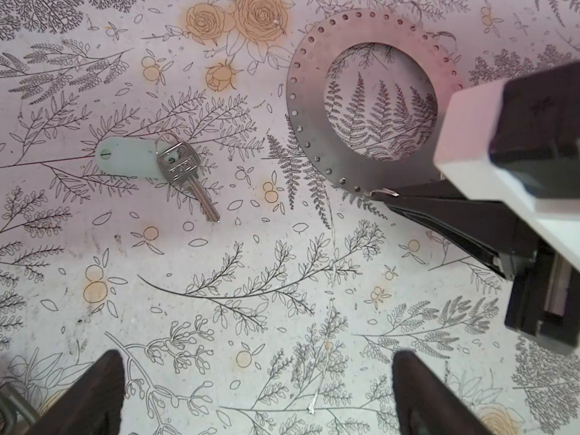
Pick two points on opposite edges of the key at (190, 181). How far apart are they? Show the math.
Real span ≈ 5.2 cm
Opposite edges: (170, 148), (215, 222)
Apparent span = √((215 - 170)² + (222 - 148)²) = 87 px
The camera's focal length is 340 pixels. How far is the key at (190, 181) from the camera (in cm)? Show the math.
Depth = focal length · real span / apparent span = 340 · 5.2 / 87 = 20.3 cm
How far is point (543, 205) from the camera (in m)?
0.116
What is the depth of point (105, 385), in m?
0.081
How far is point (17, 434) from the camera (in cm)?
17.2
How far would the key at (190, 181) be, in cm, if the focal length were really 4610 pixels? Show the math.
Depth = focal length · real span / apparent span = 4610 · 5.2 / 87 = 275.5 cm
